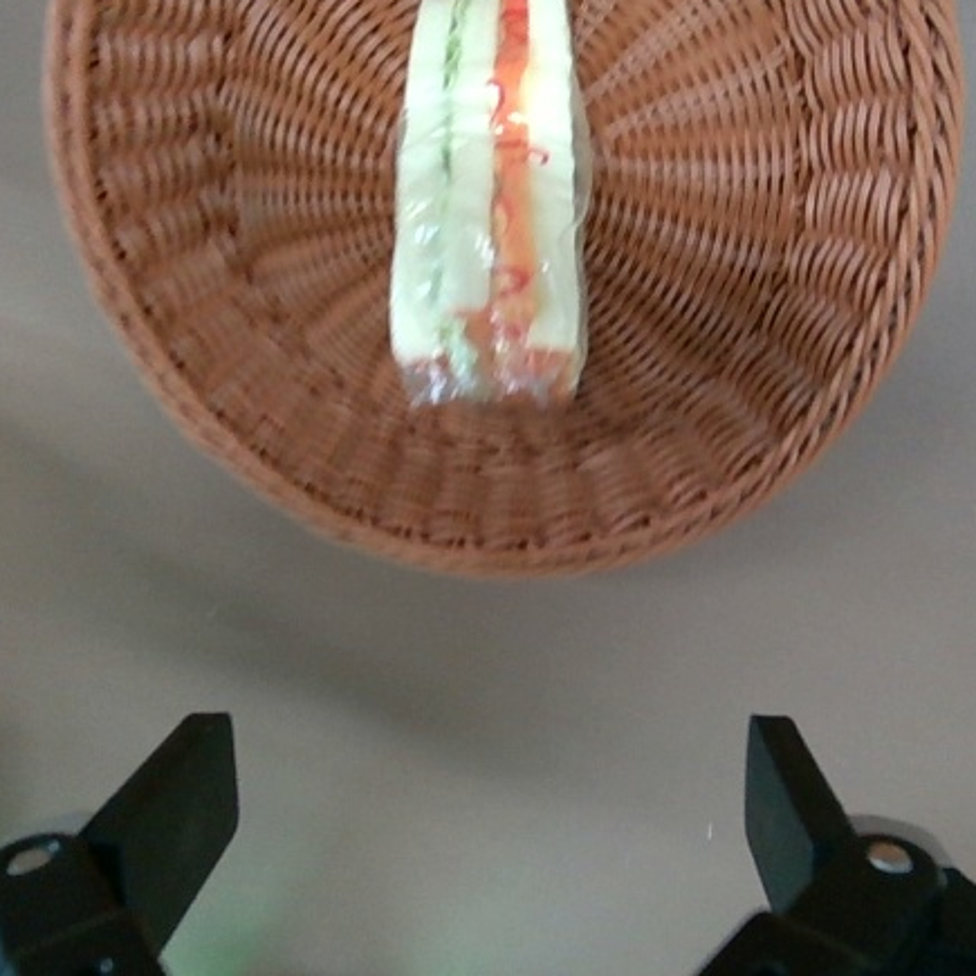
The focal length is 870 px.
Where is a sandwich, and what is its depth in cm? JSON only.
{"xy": [490, 214], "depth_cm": 23.3}
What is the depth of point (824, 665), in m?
0.40
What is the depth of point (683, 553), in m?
0.38
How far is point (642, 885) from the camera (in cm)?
46.4
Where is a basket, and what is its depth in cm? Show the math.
Location: (781, 346)
Endpoints: (75, 236), (943, 236)
Size in the image = 943 - 75 = 868 px
True size ≈ 29.1 cm
Distance from the camera = focal length * true size / size in the image = 870 * 29.1 / 868 = 29.2 cm
